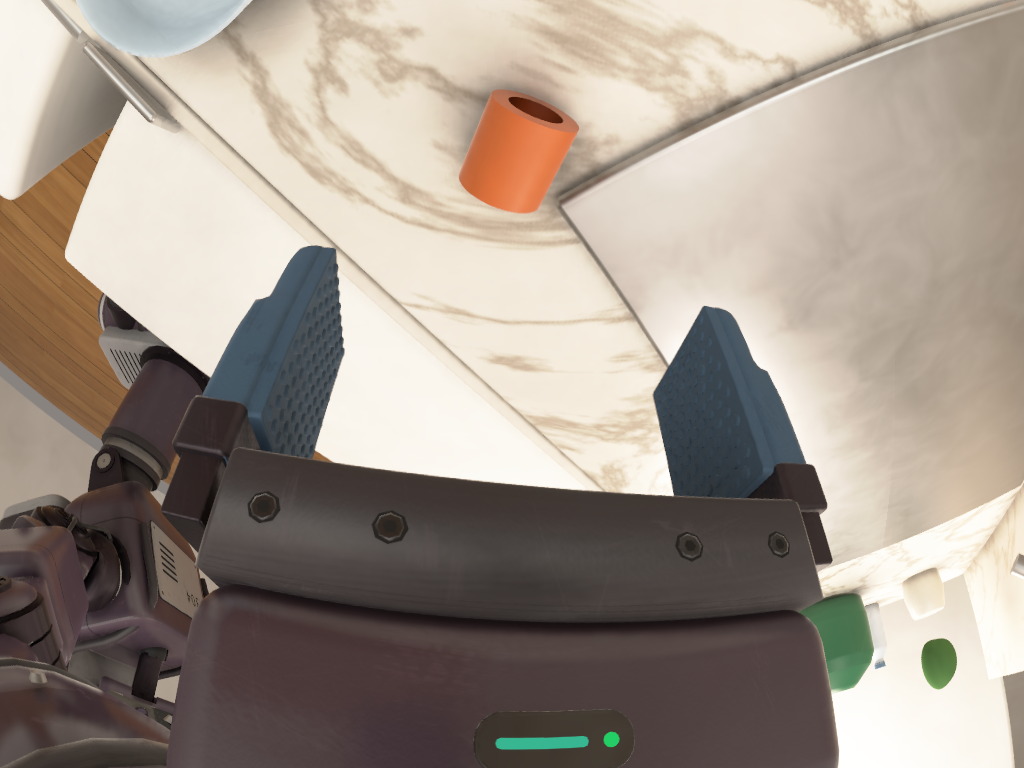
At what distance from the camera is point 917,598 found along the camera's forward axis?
845 millimetres

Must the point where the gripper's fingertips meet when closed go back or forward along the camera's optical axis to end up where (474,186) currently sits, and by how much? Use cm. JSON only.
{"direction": "forward", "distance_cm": 10.3}

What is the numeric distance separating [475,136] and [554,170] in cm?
4.4

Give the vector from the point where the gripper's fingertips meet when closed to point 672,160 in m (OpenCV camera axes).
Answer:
(0.089, -0.110, 0.114)

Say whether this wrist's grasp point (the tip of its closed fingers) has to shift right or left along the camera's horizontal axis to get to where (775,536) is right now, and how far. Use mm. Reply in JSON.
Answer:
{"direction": "right", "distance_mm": 43}

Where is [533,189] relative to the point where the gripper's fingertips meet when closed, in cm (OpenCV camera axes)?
(1.0, -8.3, 10.3)

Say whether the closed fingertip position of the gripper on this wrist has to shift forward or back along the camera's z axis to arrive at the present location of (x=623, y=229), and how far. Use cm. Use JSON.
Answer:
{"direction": "forward", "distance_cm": 15.1}

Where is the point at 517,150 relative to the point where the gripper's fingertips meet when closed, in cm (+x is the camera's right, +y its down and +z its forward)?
(0.2, -9.5, 8.3)

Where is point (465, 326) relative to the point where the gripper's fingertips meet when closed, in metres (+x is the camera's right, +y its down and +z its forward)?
(-0.036, -0.028, 0.233)

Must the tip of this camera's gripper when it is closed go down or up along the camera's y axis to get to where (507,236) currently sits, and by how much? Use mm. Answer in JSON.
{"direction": "up", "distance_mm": 79}

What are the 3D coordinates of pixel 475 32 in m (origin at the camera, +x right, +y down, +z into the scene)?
(-0.019, -0.182, 0.207)

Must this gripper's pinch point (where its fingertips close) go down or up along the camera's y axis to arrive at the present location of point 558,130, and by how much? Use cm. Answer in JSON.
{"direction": "up", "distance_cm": 10.4}

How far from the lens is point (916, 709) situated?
111.1 cm

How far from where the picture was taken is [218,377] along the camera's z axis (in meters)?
0.078

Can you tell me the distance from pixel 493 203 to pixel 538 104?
0.066 metres

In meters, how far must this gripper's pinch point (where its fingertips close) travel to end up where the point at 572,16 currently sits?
0.187

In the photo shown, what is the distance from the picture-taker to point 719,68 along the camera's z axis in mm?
210

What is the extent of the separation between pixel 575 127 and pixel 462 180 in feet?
0.212

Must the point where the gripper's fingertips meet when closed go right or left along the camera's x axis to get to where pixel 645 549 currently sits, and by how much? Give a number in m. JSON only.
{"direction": "right", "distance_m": 0.018}

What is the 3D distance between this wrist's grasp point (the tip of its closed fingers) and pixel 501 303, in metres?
0.220
